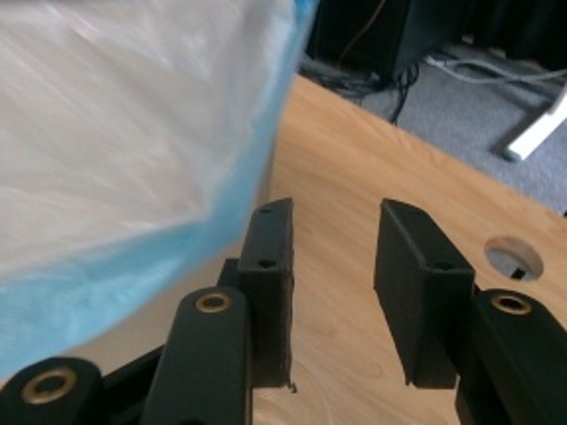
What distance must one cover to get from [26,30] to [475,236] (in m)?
0.37

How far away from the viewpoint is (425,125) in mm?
1562

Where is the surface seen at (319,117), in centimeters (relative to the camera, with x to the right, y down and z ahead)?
(4.1, -10.8, 49.1)

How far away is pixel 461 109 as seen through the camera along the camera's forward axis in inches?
65.07

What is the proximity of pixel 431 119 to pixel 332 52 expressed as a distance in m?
0.47

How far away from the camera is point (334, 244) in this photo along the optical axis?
362 mm

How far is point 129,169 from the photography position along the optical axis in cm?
10.0

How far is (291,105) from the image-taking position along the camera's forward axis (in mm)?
505

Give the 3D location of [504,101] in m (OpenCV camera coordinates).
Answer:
(0.894, -0.447, 1.708)

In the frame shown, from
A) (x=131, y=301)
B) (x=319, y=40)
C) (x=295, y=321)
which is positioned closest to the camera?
(x=131, y=301)

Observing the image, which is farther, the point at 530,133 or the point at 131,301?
the point at 530,133

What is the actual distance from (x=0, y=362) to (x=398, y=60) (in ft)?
5.50

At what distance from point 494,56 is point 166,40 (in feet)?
7.25

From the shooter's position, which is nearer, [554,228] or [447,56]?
[554,228]

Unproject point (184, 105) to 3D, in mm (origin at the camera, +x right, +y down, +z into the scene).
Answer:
(-23, -25, 102)

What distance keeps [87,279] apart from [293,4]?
9.0 centimetres

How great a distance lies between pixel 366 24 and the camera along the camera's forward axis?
1.54 metres

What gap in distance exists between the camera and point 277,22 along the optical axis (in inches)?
4.45

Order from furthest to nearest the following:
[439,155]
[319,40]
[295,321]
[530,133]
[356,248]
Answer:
1. [319,40]
2. [530,133]
3. [439,155]
4. [356,248]
5. [295,321]

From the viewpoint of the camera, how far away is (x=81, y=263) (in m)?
0.11

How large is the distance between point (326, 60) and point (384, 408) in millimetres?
1657

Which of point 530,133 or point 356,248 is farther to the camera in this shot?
point 530,133

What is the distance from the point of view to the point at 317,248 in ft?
1.18
